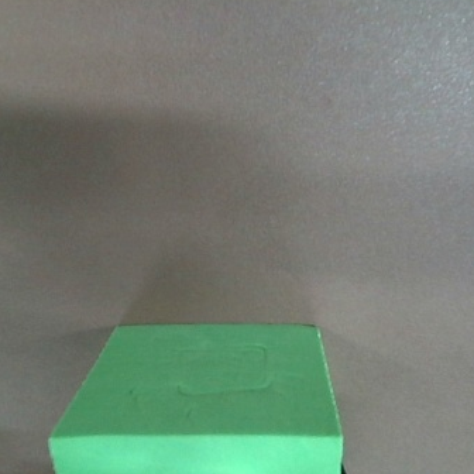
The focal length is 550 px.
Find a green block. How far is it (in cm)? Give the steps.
Location: (196, 443)
Edge pixels: (54, 464), (340, 464)
Size in the image = 340 - 54 = 286 px
Actual size ≈ 5.9 cm
Distance from the camera = focal length · actual size / size in the image = 550 · 5.9 / 286 = 11.3 cm
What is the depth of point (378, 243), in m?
0.160
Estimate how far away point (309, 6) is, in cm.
14.1
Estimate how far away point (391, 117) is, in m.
0.149
